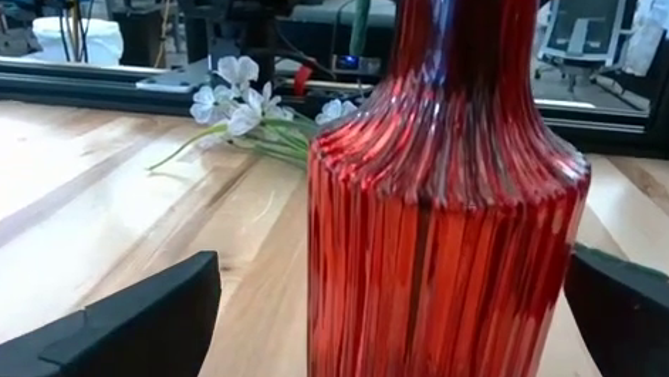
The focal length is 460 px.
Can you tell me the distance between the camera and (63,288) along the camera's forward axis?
18.6 cm

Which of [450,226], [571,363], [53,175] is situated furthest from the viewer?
[53,175]

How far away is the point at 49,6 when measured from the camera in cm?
85.0

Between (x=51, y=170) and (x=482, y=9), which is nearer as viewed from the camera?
(x=482, y=9)

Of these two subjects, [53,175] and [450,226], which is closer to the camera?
[450,226]

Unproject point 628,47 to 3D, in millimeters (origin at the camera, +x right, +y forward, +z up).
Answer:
(2140, 3234, 1024)

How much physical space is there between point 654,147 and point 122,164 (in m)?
0.39

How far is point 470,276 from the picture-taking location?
7.7cm

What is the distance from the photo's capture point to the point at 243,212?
0.25 metres

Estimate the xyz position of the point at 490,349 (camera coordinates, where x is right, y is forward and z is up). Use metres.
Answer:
(0.029, 0.083, -0.030)

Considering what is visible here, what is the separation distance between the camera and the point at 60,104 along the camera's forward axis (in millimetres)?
411

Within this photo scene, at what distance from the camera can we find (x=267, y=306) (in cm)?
17.9

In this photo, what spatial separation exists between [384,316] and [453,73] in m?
0.04

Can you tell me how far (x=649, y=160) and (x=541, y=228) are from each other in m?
0.35

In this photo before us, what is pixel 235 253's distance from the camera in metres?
0.21

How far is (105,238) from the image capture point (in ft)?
0.73

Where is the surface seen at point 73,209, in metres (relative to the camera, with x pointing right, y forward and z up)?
(-0.136, 0.245, -0.011)

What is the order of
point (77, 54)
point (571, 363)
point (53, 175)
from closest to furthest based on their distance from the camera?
point (571, 363) < point (53, 175) < point (77, 54)

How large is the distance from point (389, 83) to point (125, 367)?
66mm

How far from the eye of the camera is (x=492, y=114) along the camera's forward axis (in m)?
0.08

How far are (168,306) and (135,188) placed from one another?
0.21 metres

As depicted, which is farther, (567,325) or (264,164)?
(264,164)

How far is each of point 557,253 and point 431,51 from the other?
0.04 metres
